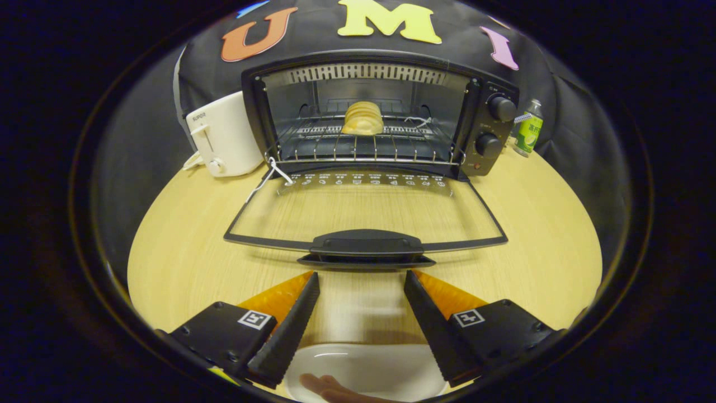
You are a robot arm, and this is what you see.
Depth reading at the door handle at (366, 245)? Round it. Answer in a sentence. It's roughly 13 cm from the lens.
How far away does the spot at (440, 148) sit from the point where this was shot? Round it. Tell me briefly. 23 cm, roughly.
Could you figure out which of the spot at (399, 176) and the spot at (471, 255) is farther away? Answer in a sentence. The spot at (399, 176) is more distant.
which of the spot at (447, 266) and the spot at (420, 237) does the camera see from farther away
Answer in a sentence. I think the spot at (420, 237).
Tell me if the spot at (436, 127) is nearer to the camera than 16 cm. No.
